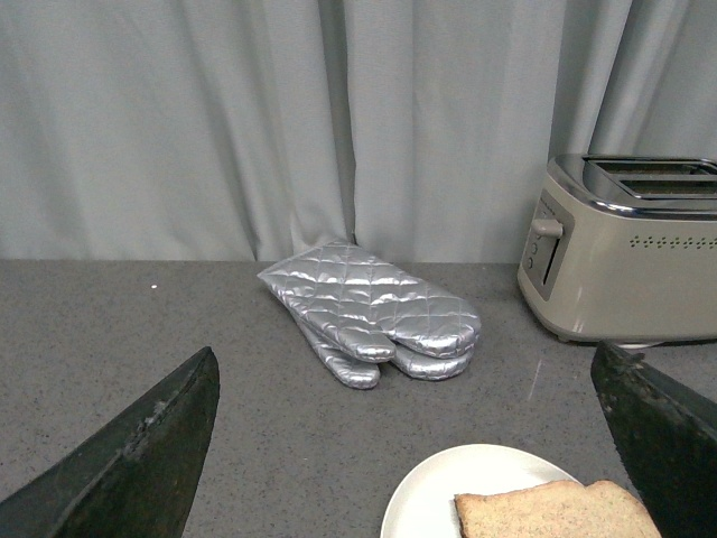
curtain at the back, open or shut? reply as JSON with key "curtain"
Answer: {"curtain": "shut"}
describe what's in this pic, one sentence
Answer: A gripper's two dark fingers frame a dark speckled countertop with quilted oven mitts, a toaster on the right and a plate of bread at the bottom, in front of a curtain.
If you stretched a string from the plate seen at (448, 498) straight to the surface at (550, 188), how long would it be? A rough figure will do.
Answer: 34 cm.
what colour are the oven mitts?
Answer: shiny silver
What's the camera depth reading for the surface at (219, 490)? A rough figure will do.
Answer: 37 cm.
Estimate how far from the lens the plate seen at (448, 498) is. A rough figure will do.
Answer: 37 cm.
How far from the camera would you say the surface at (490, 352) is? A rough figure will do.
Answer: 53 cm.
